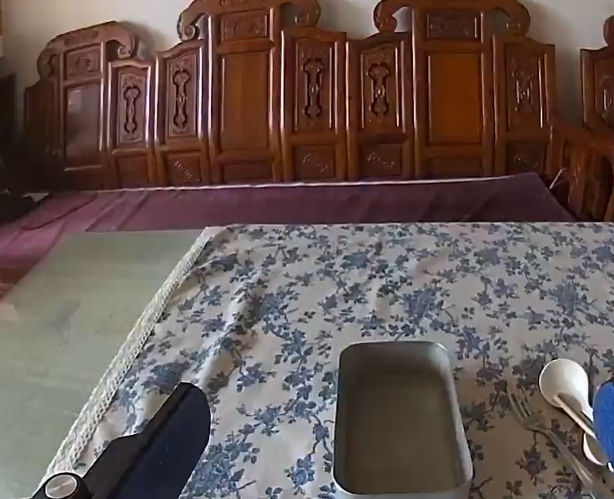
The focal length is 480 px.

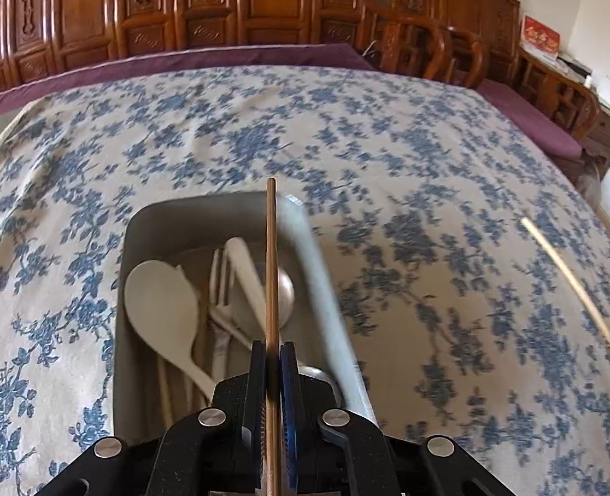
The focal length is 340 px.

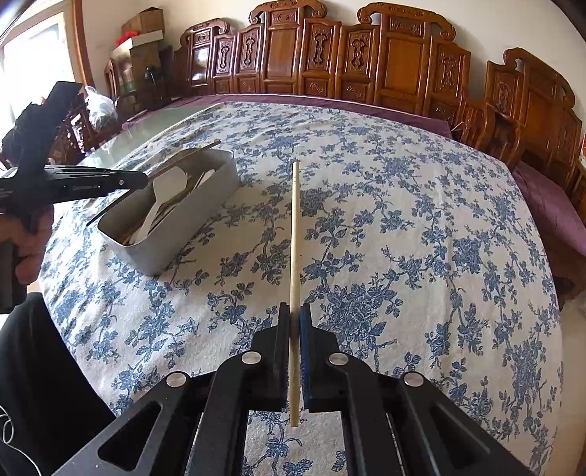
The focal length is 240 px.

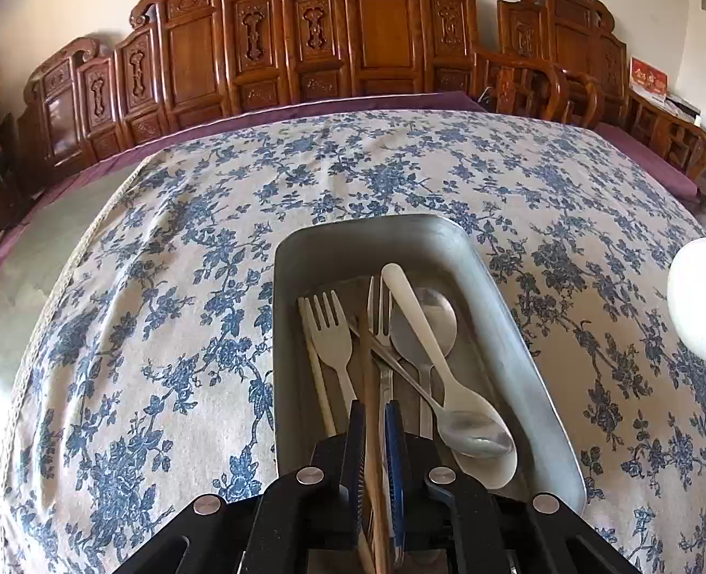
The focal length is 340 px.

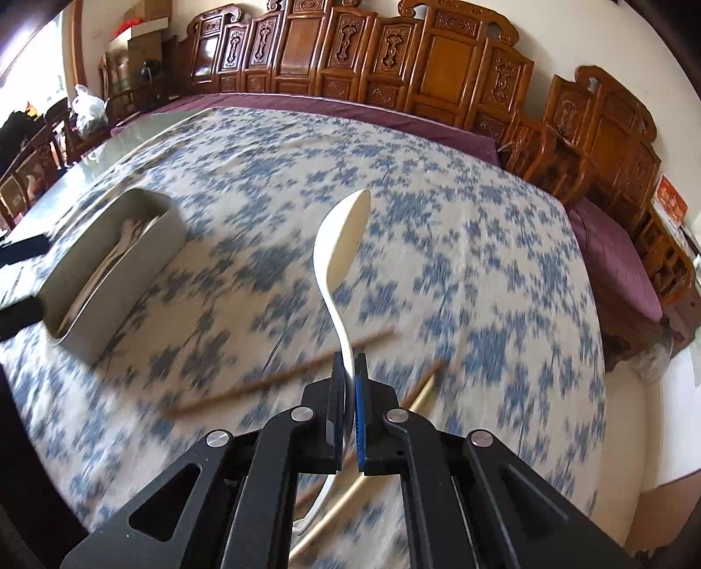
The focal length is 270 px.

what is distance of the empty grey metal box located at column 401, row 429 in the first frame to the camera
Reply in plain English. The distance from the camera to the empty grey metal box located at column 401, row 429 in the first frame is 47.8 cm.
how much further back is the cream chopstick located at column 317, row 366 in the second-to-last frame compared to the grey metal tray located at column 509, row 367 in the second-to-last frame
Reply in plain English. Measured from the camera, the cream chopstick located at column 317, row 366 in the second-to-last frame sits behind the grey metal tray located at column 509, row 367 in the second-to-last frame by 3.7 cm.
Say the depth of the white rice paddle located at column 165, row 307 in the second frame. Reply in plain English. Seen from the camera, the white rice paddle located at column 165, row 307 in the second frame lies at a depth of 19.4 cm.
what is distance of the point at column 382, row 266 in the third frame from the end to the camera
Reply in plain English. The depth of the point at column 382, row 266 in the third frame from the end is 24.9 cm.
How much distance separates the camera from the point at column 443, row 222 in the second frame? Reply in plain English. The point at column 443, row 222 in the second frame sits 32.7 cm from the camera.
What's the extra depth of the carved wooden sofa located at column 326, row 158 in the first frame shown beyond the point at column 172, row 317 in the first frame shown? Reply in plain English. How much farther the carved wooden sofa located at column 326, row 158 in the first frame shown is than the point at column 172, row 317 in the first frame shown from the camera: 85.6 cm.
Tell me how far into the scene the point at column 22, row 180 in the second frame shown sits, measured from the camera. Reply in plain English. The z-distance from the camera to the point at column 22, row 180 in the second frame shown is 30.2 cm.
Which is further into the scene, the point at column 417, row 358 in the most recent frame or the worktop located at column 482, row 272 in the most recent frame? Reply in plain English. Of the point at column 417, row 358 in the most recent frame and the worktop located at column 482, row 272 in the most recent frame, the more remote from the camera is the worktop located at column 482, row 272 in the most recent frame.
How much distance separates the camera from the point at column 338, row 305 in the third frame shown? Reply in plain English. The distance between the lens and the point at column 338, row 305 in the third frame shown is 22.1 cm.
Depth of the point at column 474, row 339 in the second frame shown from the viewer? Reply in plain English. The camera sees the point at column 474, row 339 in the second frame shown at a depth of 24.0 cm.
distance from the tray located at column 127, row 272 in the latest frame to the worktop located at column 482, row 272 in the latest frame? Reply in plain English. The distance of the tray located at column 127, row 272 in the latest frame from the worktop located at column 482, row 272 in the latest frame is about 38.0 cm.
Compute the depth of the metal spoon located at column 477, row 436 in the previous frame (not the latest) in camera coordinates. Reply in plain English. By my estimate, the metal spoon located at column 477, row 436 in the previous frame (not the latest) is 15.0 cm from the camera.
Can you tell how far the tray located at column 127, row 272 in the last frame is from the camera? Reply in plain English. The tray located at column 127, row 272 in the last frame appears at a camera distance of 19.5 cm.
